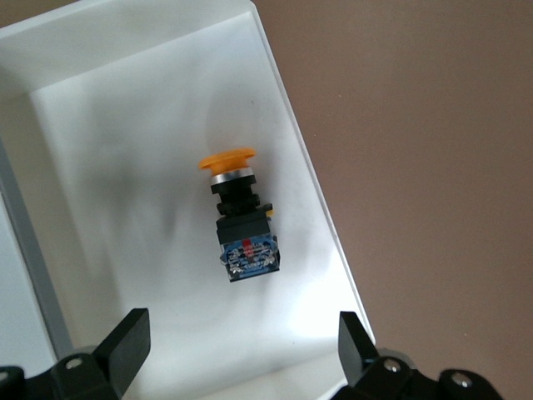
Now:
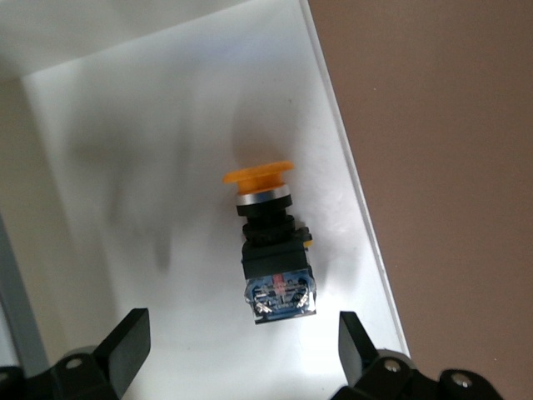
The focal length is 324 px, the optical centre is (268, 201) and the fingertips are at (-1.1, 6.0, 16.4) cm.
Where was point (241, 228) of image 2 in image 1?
[216, 206]
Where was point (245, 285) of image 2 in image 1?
[220, 250]
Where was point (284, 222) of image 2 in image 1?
[249, 197]
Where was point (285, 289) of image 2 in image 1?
[252, 251]
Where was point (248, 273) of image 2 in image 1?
[222, 239]
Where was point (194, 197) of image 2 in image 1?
[177, 184]
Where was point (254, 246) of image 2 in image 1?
[226, 217]
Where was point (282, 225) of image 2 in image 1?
[248, 199]
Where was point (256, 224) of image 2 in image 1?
[227, 199]
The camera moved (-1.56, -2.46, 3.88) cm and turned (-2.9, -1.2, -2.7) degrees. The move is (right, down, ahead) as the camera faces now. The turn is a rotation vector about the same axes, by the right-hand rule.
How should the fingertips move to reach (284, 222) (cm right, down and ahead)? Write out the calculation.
Same point in image 1: (249, 197)
Lens distortion: small
Without the rotation = (249, 197) rotated by (2.9, 1.2, 2.7) degrees = (256, 180)
Shift in y = 180 - 222 = -42 px
Pixels from centre = 180 - 201 = -21 px
Depth = (focal length × move down - pixels from centre × move ahead) / shift = (324 × (-2.46) - (-21) × 3.88) / (-42) = (-797.04 - (-81.48)) / (-42) = -715.56 / (-42) = 17.0 cm
Right of the camera = (x - centre x) × depth / focal length = (284 - 268) × 17.0 / 324 = 0.8 cm
Down from the camera = (y - centre y) × depth / focal length = (222 - 201) × 17.0 / 324 = 1.1 cm
Offset = (right, down, depth) - fingertips = (0.8, 1.1, 17.0) - (-1.1, 6.0, 16.4) = (1.9, -4.9, 0.6) cm
Between the fingers? no
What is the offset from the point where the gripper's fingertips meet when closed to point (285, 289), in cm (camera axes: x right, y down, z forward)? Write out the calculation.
Same point in image 1: (252, 251)
Lens distortion: small
Without the rotation = (252, 251) rotated by (2.9, 1.2, 2.7) degrees = (257, 234)
Shift in y = 234 - 289 = -55 px
Pixels from centre = 234 - 201 = 33 px
Depth = (focal length × move down - pixels from centre × move ahead) / shift = (324 × (-2.46) - 33 × 3.88) / (-55) = (-797.04 - 128.04) / (-55) = -925.08 / (-55) = 16.8 cm
Right of the camera = (x - centre x) × depth / focal length = (285 - 268) × 16.8 / 324 = 0.9 cm
Down from the camera = (y - centre y) × depth / focal length = (289 - 201) × 16.8 / 324 = 4.6 cm
Offset = (right, down, depth) - fingertips = (0.9, 4.6, 16.8) - (-1.1, 6.0, 16.4) = (2.0, -1.4, 0.4) cm
Between the fingers? maybe
